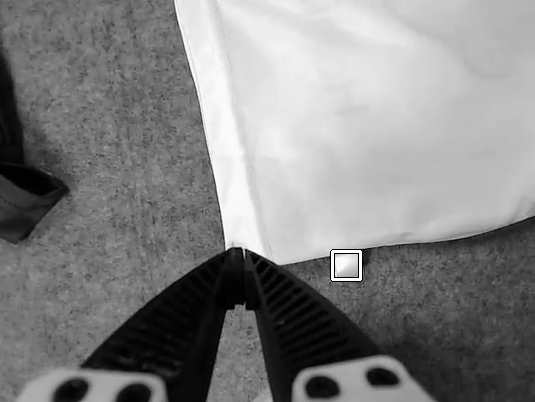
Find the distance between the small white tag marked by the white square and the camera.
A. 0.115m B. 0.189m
B
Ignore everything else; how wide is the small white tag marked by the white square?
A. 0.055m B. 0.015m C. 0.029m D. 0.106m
B
